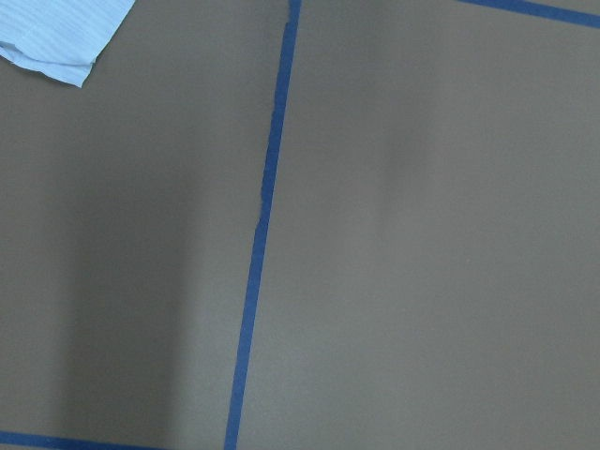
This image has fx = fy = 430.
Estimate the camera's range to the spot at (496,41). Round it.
14 inches
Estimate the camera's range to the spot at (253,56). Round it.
13 inches
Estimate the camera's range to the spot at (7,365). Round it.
13 inches
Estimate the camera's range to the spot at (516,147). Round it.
14 inches
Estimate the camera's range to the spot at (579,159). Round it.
14 inches
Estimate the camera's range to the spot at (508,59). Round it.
14 inches
